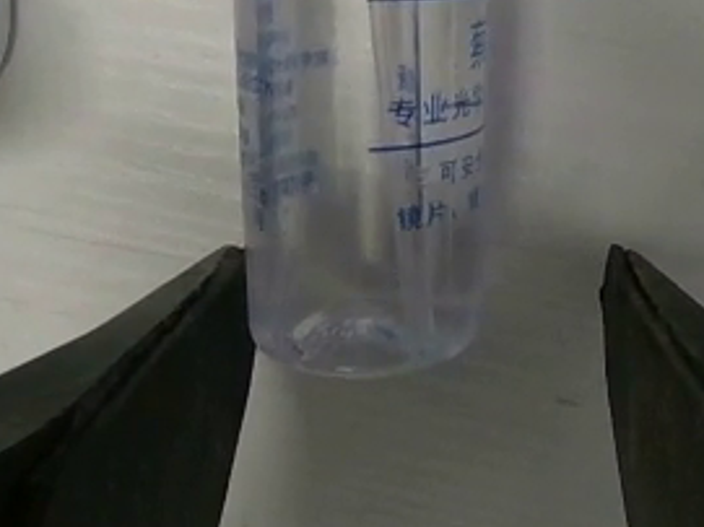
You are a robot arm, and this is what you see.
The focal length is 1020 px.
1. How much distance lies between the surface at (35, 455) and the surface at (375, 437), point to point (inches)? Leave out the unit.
3.5
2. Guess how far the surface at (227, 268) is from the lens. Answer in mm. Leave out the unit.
140
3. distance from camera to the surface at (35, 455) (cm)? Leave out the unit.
8.3
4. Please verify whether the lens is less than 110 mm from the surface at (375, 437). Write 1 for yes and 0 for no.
0
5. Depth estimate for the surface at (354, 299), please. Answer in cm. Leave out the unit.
13.8
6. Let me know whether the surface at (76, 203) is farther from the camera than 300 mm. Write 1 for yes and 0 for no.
0
